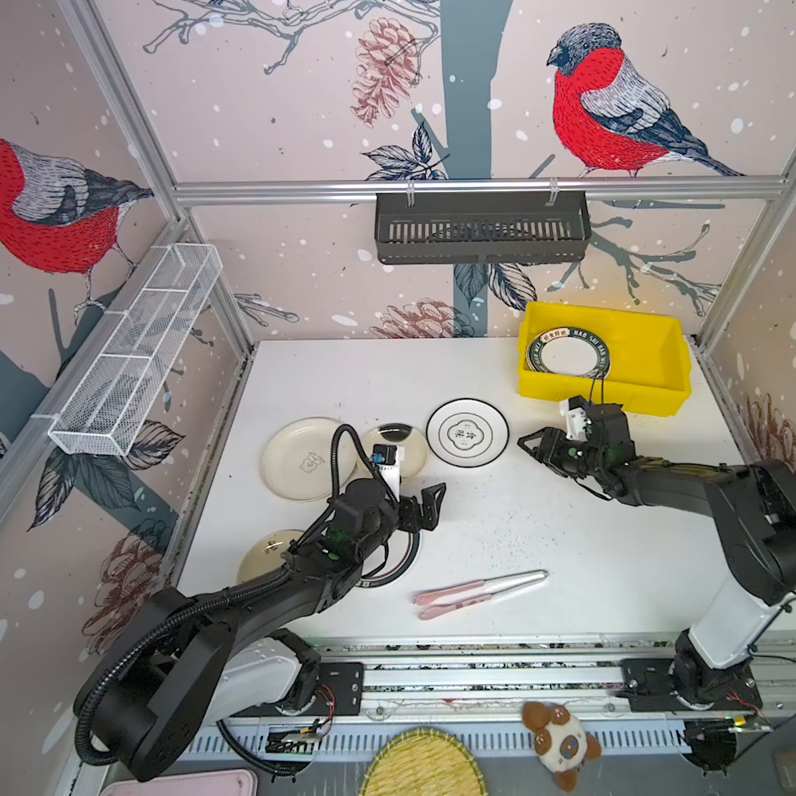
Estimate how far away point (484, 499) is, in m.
0.965
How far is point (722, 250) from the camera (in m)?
1.094
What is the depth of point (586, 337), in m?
1.193
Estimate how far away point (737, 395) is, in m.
1.160
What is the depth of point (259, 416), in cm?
109.9
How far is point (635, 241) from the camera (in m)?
1.093
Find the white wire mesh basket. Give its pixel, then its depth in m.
(182, 272), 0.947 m
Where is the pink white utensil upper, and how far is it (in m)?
(422, 596), 0.819 m
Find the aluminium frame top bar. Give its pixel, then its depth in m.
(732, 189), 0.965 m
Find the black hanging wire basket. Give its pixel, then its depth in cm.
(477, 232), 108.5 cm
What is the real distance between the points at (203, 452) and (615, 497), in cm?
89.1
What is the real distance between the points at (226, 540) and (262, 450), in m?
0.195
